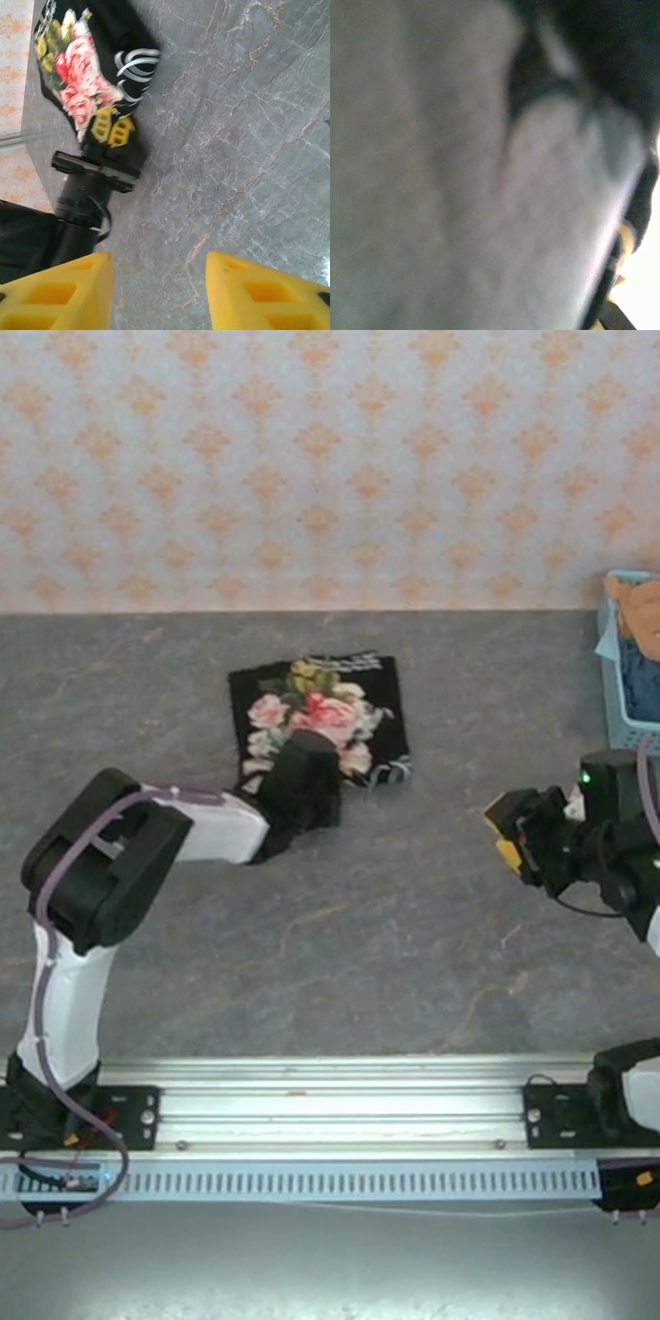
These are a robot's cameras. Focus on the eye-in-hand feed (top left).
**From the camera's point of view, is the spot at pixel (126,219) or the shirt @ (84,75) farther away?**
The farther one is the spot at pixel (126,219).

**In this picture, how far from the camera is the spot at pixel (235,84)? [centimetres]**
Roughly 22.9 centimetres.

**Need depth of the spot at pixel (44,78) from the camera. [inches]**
Somewhere near 16.6 inches.

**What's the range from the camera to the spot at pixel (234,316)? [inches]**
That's 2.4 inches.

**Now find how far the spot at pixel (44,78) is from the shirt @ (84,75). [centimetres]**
About 13.5 centimetres, straight-line.

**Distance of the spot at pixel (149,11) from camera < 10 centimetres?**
no

